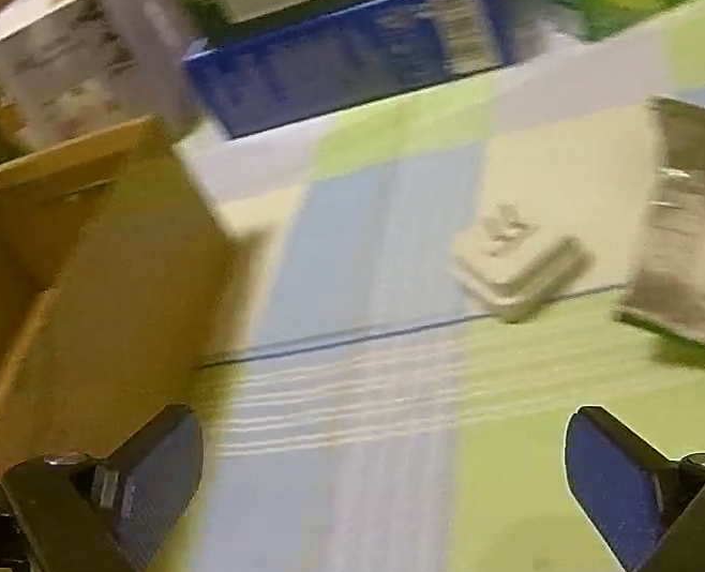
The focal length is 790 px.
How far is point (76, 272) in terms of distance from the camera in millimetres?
414

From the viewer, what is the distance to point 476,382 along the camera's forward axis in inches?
16.66

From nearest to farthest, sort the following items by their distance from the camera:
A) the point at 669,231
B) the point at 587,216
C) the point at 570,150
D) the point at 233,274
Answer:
the point at 669,231 → the point at 587,216 → the point at 570,150 → the point at 233,274

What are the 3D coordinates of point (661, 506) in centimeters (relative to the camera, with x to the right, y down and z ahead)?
(3.7, 2.7, 9.0)

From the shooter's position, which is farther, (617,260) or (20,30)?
(20,30)

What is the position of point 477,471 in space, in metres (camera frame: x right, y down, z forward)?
(0.060, 0.092, 0.383)

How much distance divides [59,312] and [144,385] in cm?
8.1

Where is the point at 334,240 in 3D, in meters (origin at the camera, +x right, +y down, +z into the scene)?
(-0.012, -0.032, 0.558)

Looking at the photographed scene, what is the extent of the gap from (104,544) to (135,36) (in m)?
0.695

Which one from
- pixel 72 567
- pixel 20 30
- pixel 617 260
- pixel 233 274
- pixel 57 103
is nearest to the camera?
pixel 72 567

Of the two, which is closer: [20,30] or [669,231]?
[669,231]

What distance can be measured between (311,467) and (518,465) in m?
0.114

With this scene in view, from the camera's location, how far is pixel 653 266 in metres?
0.368

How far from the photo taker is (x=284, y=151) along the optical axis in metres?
0.672

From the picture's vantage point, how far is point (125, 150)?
1.751ft

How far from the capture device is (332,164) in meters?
0.628

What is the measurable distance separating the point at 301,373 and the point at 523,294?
14.1cm

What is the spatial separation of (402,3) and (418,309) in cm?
26.4

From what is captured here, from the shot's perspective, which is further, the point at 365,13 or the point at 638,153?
the point at 365,13

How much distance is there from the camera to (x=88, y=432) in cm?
40.2

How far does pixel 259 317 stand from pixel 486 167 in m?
0.187

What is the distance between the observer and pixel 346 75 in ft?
2.150

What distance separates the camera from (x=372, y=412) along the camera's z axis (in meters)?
0.437
